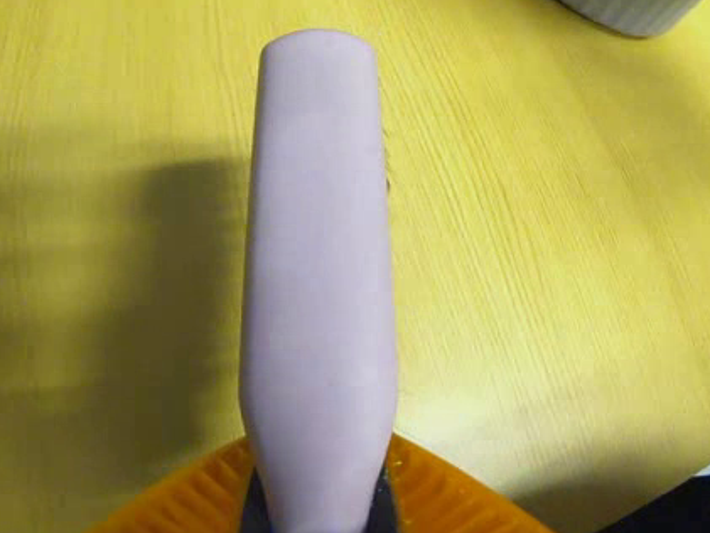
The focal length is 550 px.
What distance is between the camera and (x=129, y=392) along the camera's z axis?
8.01 inches

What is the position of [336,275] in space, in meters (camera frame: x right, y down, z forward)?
(-0.004, 0.002, 0.113)

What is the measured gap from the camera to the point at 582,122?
12.82 inches

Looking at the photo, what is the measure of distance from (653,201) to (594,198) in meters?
0.053

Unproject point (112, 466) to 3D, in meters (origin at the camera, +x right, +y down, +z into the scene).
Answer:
(-0.095, 0.095, 0.189)

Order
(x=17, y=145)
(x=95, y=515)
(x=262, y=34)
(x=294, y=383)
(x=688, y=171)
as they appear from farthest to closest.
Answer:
(x=688, y=171)
(x=262, y=34)
(x=17, y=145)
(x=95, y=515)
(x=294, y=383)

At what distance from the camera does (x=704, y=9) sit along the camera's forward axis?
0.465m

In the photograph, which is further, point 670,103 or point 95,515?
point 670,103

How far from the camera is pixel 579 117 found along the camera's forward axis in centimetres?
32.7

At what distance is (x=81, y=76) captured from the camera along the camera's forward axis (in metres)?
0.251

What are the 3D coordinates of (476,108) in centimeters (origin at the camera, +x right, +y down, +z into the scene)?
(7.5, -10.6, 30.7)

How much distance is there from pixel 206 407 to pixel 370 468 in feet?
0.403

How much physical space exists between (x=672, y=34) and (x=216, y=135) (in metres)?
0.445

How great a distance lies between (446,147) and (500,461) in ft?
0.618

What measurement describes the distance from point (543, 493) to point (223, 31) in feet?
1.099

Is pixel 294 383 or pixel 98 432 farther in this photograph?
pixel 98 432

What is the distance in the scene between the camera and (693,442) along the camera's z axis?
25.6 cm

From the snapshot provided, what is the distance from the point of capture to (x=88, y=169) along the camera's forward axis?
0.767ft

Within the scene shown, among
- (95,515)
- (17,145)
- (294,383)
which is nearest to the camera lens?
(294,383)

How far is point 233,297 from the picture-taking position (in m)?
0.231

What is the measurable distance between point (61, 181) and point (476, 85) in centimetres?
25.0

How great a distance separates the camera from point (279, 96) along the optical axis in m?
0.129

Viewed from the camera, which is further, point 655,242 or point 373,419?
point 655,242
